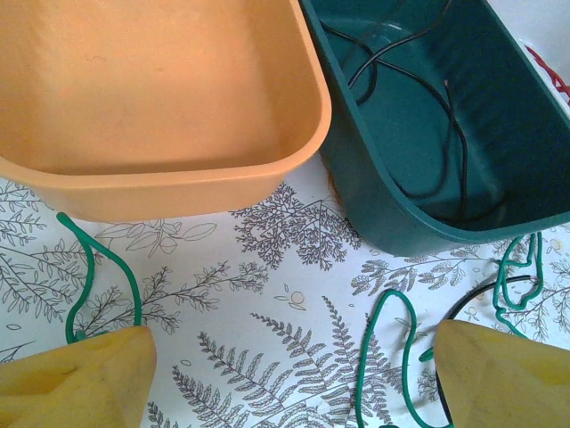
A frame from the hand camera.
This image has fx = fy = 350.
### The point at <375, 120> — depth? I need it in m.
0.272m.

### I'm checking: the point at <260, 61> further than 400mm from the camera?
No.

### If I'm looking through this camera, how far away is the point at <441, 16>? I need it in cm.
29.6cm.

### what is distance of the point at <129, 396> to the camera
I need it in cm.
8.2cm.

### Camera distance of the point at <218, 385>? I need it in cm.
17.0cm.

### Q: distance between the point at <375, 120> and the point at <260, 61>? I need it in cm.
9.9cm.

